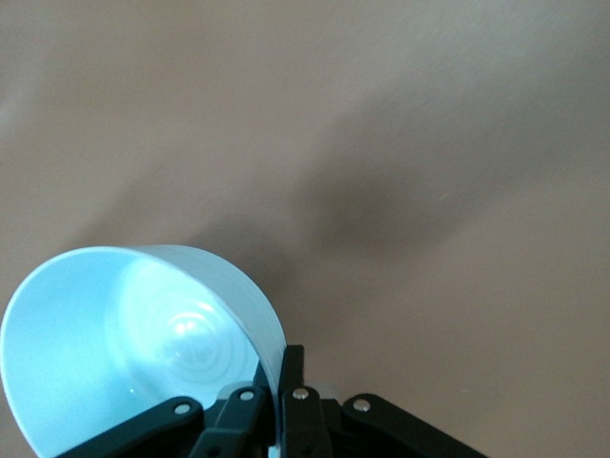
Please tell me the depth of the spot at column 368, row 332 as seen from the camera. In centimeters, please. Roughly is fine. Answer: Roughly 30 cm.
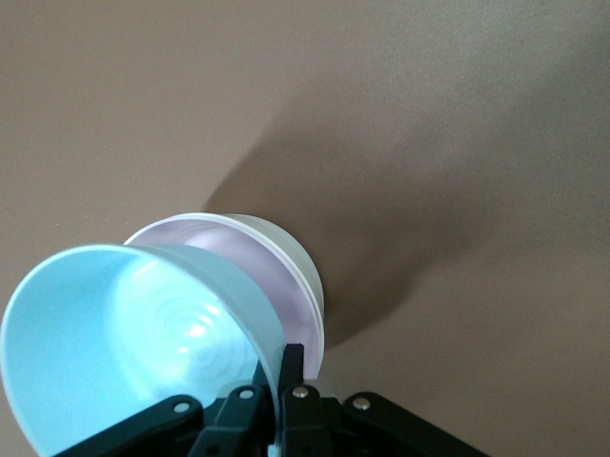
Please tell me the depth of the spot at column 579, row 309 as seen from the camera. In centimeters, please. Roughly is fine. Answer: Roughly 18 cm.
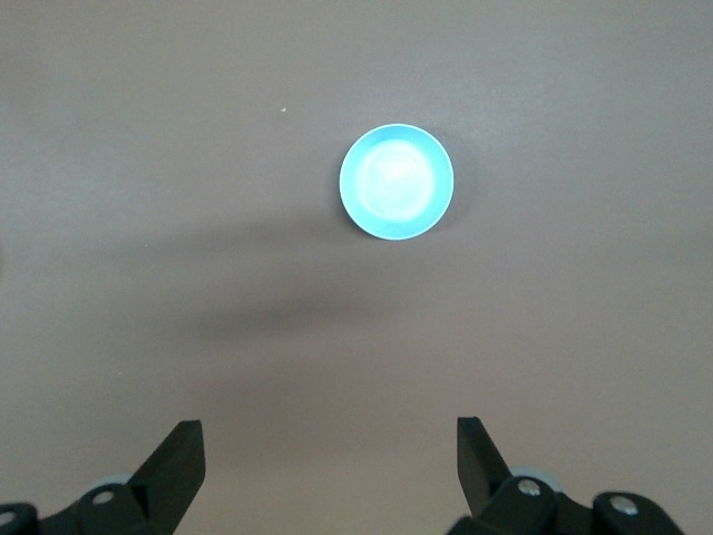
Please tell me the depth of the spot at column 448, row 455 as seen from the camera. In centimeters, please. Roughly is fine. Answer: Roughly 57 cm.
